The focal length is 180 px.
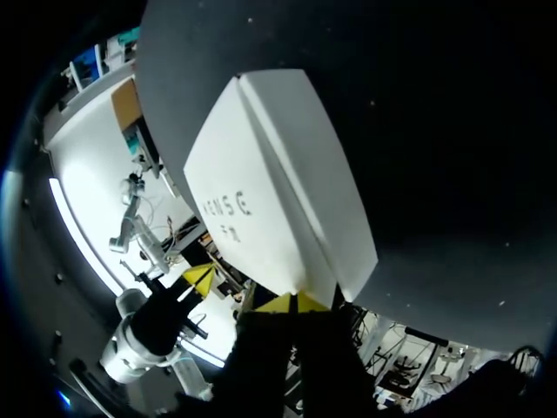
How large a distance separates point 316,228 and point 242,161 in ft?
0.16

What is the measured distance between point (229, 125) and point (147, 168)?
1776 millimetres

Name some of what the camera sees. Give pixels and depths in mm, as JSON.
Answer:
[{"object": "box", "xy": [278, 200], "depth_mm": 77}]

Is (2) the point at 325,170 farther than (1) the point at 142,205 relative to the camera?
No

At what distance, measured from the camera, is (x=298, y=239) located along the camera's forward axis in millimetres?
86

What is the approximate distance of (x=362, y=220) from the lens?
0.11 metres

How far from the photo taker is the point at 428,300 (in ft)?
0.35

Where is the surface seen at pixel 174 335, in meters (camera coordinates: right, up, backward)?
(-0.160, -0.154, -0.177)

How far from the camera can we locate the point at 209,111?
0.506 ft

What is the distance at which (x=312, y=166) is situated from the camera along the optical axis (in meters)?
0.08

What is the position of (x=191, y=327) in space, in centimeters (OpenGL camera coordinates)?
(-14.4, -15.1, -20.5)

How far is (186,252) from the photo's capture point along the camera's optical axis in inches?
67.91

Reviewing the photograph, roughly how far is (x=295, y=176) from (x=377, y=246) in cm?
8.3

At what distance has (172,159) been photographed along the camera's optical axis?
1.327 ft

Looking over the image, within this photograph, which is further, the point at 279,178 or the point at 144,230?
the point at 144,230

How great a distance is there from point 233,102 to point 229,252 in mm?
163

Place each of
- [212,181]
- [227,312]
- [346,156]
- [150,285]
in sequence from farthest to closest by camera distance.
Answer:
1. [227,312]
2. [150,285]
3. [212,181]
4. [346,156]

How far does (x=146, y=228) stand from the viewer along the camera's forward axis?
1.30 meters
